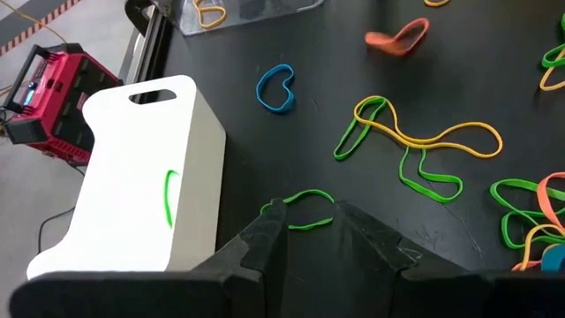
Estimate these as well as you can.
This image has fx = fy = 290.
(1) What lateral offset do the fingertips have to make up to be aligned with the white basket at pixel (132, 185), in millimeters?
Solution: left by 187mm
(2) Is the gripper going to be short of the white basket at pixel (132, 185) even after moving 100mm in the direction it points? Return a boolean.
Solution: true
